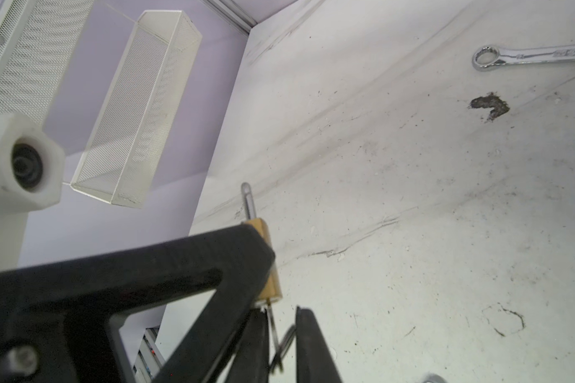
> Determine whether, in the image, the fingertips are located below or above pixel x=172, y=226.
below
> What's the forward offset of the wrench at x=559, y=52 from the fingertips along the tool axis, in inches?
7.2
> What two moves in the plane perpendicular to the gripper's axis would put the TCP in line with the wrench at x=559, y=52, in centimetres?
right: 23.4 and up: 6.0
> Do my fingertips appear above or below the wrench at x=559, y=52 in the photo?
below
